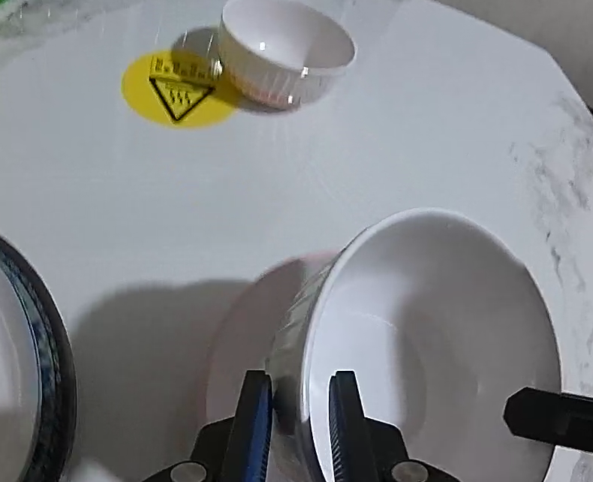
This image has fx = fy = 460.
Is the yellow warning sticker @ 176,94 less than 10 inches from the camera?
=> No.
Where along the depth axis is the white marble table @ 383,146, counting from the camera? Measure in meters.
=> The camera is 0.404 meters from the white marble table @ 383,146.
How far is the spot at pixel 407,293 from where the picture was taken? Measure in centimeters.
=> Roughly 17.9 centimeters from the viewpoint.
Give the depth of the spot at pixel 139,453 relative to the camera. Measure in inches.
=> Approximately 8.3 inches.
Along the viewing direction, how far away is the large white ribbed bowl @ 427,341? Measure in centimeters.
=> Depth: 18.2 centimeters.
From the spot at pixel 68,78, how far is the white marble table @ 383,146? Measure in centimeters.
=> The distance is about 27.6 centimeters.
